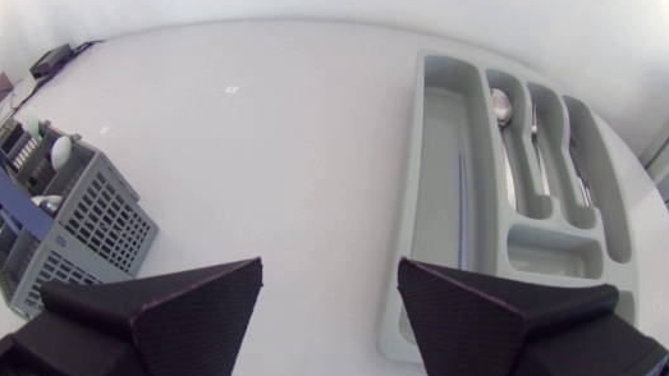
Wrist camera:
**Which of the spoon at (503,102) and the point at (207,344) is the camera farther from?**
spoon at (503,102)

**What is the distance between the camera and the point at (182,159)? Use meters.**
0.316

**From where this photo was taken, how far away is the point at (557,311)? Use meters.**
0.040

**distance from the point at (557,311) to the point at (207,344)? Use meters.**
0.083

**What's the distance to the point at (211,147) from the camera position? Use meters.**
0.325

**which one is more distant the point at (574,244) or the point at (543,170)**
point at (543,170)

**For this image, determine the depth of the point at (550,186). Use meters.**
0.281

